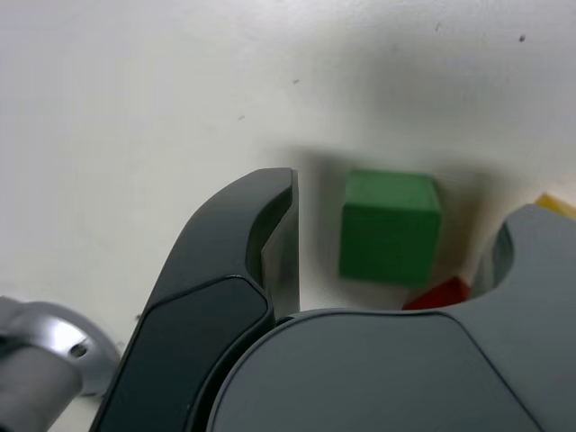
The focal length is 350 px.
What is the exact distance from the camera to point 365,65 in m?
0.146

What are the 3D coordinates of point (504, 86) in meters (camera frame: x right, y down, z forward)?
(0.087, -0.052, 0.139)

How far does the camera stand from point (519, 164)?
0.497 feet

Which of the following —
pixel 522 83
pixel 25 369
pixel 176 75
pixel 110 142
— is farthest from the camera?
pixel 25 369

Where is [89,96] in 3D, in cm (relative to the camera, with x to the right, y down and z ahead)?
(-10.3, -6.3, 18.3)

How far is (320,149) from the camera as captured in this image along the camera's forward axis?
0.169 metres

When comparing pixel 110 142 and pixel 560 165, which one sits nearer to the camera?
pixel 560 165

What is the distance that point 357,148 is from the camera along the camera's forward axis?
0.165 meters

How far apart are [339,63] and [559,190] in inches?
4.39

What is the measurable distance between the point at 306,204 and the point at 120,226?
0.124 metres

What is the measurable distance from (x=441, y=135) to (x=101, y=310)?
267 mm

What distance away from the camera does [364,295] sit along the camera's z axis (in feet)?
0.681

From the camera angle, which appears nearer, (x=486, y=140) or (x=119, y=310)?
(x=486, y=140)

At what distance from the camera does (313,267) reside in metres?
0.205

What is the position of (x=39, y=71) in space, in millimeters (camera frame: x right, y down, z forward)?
(-129, -76, 183)

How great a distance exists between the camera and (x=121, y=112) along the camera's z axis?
184mm

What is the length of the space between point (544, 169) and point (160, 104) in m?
0.181

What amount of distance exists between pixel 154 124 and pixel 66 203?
0.093m

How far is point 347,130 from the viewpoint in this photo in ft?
0.530

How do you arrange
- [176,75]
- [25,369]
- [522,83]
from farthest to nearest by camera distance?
[25,369] → [176,75] → [522,83]

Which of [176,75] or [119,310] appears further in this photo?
[119,310]

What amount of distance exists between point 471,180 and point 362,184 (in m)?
0.053

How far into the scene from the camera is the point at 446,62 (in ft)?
0.456
